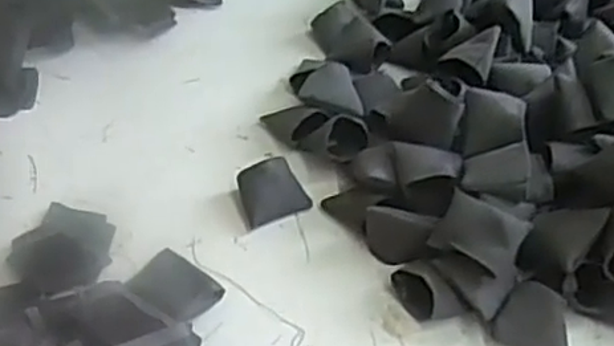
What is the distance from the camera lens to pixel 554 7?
2.145 feet

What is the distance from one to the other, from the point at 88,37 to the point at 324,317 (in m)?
0.289

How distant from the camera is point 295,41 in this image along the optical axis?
62.9 centimetres

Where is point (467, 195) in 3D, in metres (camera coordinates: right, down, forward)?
(0.088, 0.014, 0.469)

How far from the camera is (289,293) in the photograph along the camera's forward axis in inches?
18.41

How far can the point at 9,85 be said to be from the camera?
0.556m

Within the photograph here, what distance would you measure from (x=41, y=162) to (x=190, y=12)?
0.189 metres

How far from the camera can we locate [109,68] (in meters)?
0.581

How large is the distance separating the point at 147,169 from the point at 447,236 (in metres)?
0.199

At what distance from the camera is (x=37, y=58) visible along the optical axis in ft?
1.880

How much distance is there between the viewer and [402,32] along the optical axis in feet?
2.036

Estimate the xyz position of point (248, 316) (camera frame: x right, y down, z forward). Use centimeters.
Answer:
(-3.4, 8.3, 45.2)

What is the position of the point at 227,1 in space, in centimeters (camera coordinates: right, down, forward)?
(-6.6, -13.8, 65.3)

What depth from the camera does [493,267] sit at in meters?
0.457

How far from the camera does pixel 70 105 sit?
55.6cm

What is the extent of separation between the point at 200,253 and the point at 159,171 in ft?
0.254

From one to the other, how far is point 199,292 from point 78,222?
9.1 cm
